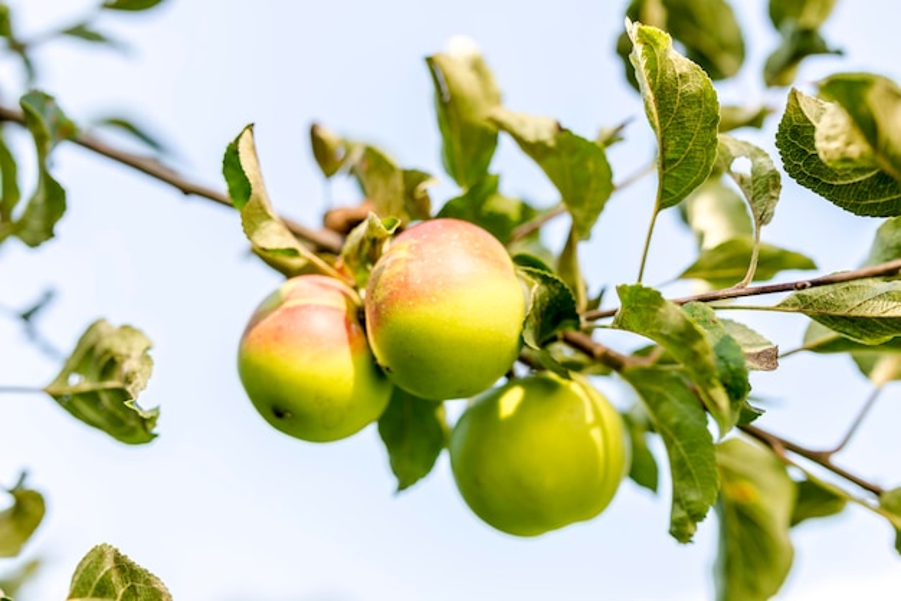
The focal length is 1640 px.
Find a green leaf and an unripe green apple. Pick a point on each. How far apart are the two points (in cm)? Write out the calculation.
Green leaf: pixel (675, 112), depth ~ 58.4 cm
Unripe green apple: pixel (445, 309), depth ~ 60.7 cm
Difference across the image ~ 10.8 cm
Depth difference = 60.7 - 58.4 = 2.3 cm
Distance = sqrt(difference across the image**2 + depth difference**2) = sqrt(10.8**2 + 2.3**2) = 11.0 cm
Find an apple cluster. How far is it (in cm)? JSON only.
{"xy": [439, 357], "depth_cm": 60.8}
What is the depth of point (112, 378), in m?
0.668
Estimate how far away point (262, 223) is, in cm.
63.7
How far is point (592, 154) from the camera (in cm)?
67.0
